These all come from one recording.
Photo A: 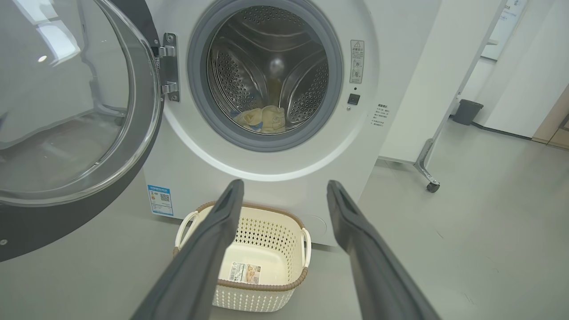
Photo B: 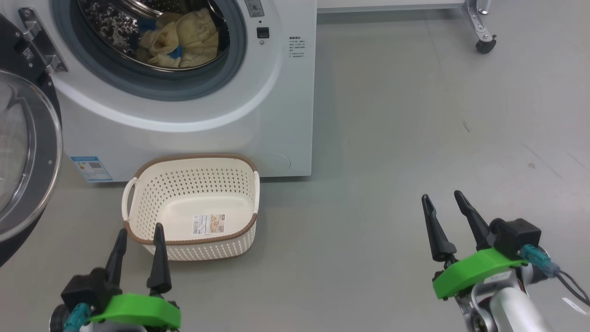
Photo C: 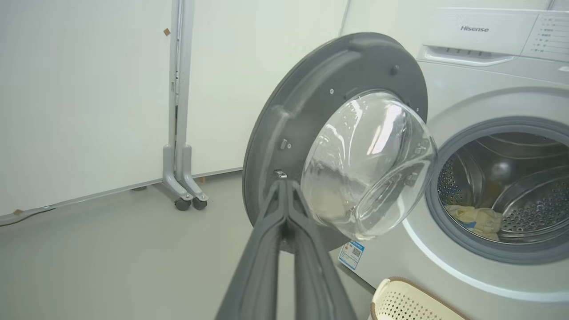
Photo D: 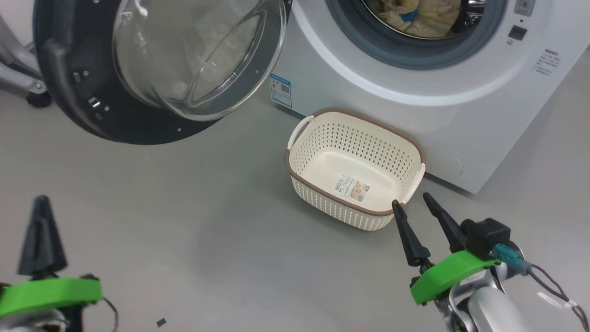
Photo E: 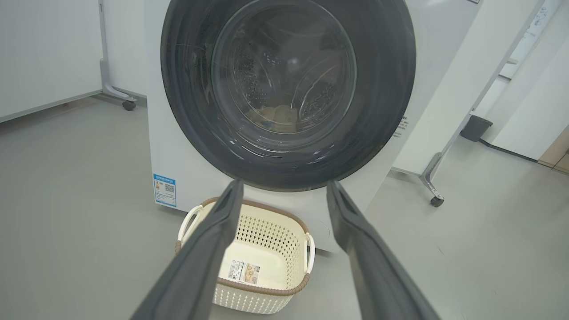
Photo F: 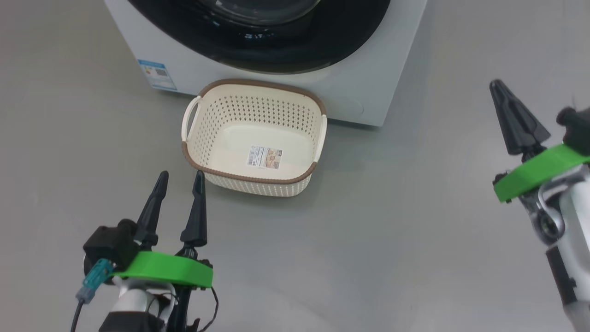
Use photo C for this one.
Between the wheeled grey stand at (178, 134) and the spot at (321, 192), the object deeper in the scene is the wheeled grey stand at (178, 134).
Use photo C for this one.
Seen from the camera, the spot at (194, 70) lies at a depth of 897 mm.
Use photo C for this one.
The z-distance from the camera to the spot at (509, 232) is 629 mm.
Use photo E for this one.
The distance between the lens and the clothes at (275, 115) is 511 mm.
